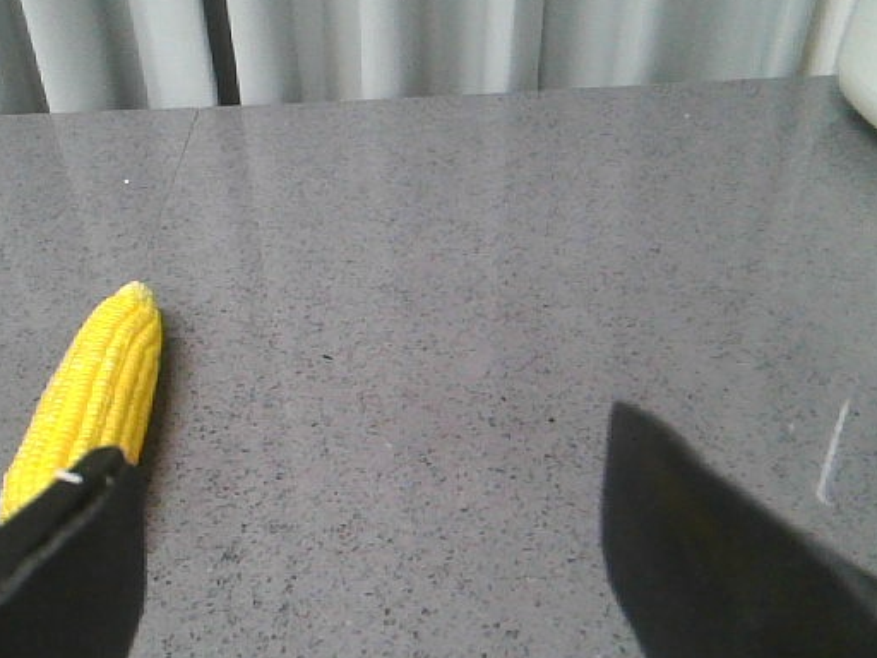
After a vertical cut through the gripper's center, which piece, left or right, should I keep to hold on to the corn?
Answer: left
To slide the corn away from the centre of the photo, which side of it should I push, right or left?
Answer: right
